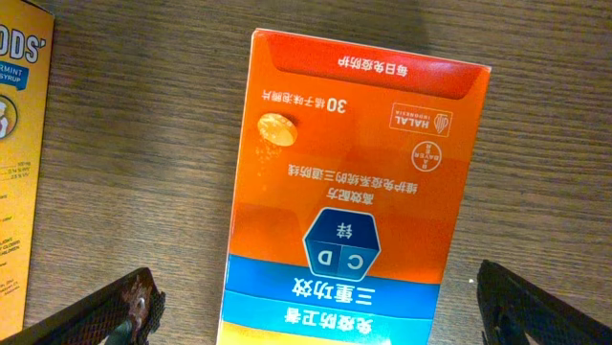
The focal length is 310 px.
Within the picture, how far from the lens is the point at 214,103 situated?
125 mm

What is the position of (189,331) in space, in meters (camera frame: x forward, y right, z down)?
(0.138, -0.051, 0.071)

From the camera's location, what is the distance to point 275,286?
9.3cm

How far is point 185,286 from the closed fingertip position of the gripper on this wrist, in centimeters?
6.7

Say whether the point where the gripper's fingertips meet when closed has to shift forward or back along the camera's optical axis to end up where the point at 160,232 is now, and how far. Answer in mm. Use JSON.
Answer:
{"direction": "forward", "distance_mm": 37}

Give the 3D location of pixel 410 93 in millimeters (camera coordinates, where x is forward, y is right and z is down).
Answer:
(86, 30, -22)

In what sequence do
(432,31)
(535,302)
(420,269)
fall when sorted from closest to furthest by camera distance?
(535,302), (420,269), (432,31)

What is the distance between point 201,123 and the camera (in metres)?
0.126

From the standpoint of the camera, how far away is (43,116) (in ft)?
0.406

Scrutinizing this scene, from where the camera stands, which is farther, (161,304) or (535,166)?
(535,166)

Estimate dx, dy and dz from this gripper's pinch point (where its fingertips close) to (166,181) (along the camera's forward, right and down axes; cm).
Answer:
(3.4, -5.7, -3.1)

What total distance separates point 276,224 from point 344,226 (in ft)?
0.065

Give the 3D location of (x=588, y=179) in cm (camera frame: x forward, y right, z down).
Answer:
(12.8, 11.9, 0.3)

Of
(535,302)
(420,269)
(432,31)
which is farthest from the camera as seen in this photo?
(432,31)

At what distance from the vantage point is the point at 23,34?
0.109m

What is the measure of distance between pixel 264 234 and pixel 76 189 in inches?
3.70

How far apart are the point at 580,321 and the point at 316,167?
2.62 inches

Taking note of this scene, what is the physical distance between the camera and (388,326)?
3.71 inches

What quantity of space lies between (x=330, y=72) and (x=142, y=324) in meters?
0.085

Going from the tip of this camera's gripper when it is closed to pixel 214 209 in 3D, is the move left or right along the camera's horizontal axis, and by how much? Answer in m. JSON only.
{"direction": "left", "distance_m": 0.037}

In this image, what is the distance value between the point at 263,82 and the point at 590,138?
135 millimetres

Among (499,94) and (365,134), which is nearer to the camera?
(365,134)

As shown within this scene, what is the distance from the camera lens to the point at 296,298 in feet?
0.307

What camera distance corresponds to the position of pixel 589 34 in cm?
12.1

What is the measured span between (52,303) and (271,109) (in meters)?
0.137

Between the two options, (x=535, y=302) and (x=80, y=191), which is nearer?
(x=535, y=302)

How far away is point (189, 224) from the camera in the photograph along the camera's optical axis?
131 millimetres
